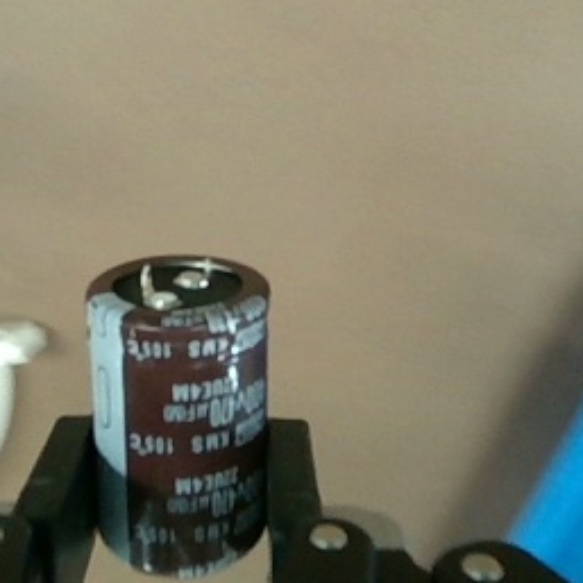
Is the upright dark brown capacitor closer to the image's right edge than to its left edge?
No
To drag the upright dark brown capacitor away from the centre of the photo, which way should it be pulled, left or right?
Left
